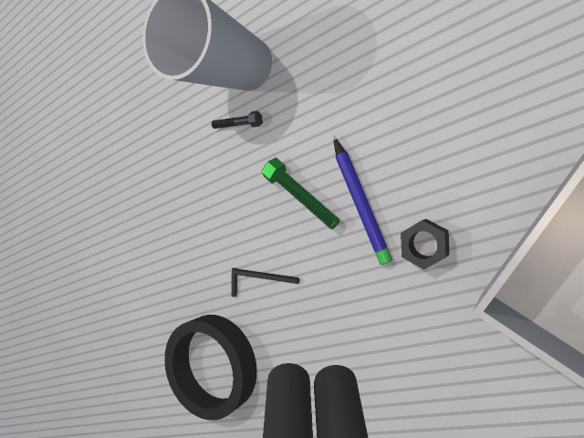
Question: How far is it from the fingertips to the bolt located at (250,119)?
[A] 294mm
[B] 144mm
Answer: [A] 294mm

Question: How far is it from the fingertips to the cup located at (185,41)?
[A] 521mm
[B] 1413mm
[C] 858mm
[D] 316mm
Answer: [D] 316mm

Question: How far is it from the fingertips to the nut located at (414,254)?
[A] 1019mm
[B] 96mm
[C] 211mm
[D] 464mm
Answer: [C] 211mm

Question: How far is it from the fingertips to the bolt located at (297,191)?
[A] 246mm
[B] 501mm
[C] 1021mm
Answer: [A] 246mm

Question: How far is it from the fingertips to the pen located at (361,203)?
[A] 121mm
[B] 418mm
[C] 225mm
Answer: [C] 225mm

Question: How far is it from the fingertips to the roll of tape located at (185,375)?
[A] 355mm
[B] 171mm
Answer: [A] 355mm

